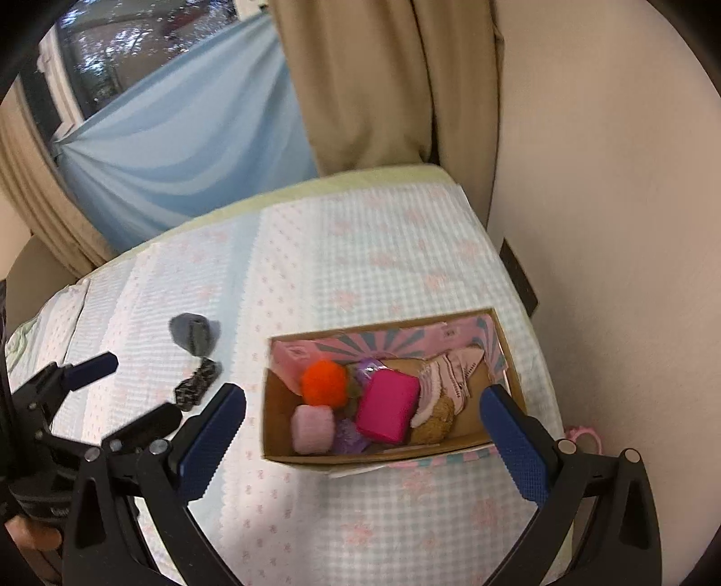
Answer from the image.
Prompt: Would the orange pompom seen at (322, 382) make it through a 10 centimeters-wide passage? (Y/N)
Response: Y

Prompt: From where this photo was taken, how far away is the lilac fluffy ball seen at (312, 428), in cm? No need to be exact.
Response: ~34 centimeters

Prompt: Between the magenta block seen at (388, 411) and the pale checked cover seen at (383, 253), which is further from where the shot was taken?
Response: the pale checked cover

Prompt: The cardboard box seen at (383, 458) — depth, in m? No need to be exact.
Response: ~0.27 meters

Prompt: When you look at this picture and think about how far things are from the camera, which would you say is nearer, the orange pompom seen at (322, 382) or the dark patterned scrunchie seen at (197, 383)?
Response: the orange pompom

